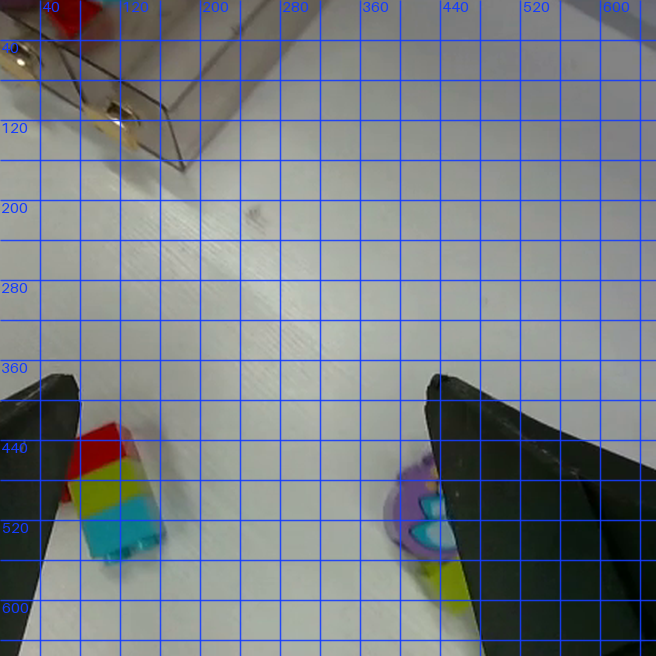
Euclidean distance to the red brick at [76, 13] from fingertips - 35.3 cm
